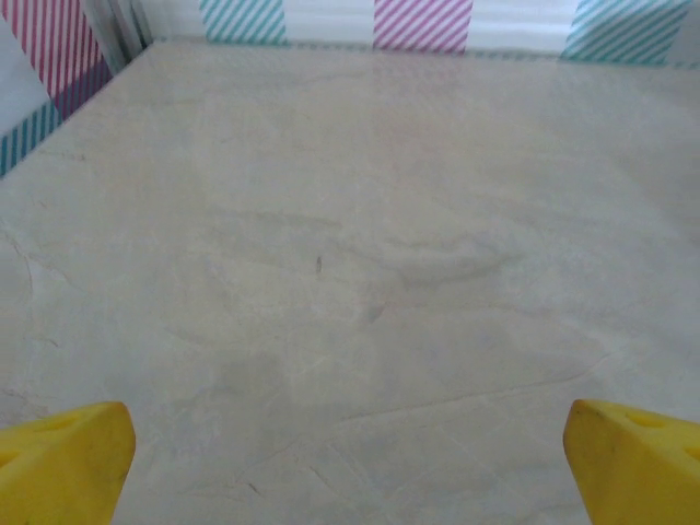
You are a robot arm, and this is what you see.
I need to know which of the spot at column 252, row 492 and the spot at column 698, row 183 is farther from the camera.
Answer:
spot at column 698, row 183
Give me the range from the camera to the spot at column 73, row 63. [meters]
Answer:
0.40
the spot at column 605, row 93 further from lens than the spot at column 393, row 257
Answer:
yes
Give me the range from the camera to the spot at column 629, row 190. [meters]
Answer:
0.25
Compute the depth of the spot at column 668, row 21 in camera coordinates. [meters]
Answer:
0.36
Tell me how far it is between the spot at column 629, row 190 and the spot at column 698, row 183. [meters]
Answer:
0.04
How far off is the spot at column 668, row 21 from the spot at column 605, row 93? [meters]
Answer:
0.10
How far is the spot at column 73, row 63 from the spot at column 393, row 257? [meters]
Answer:
0.38
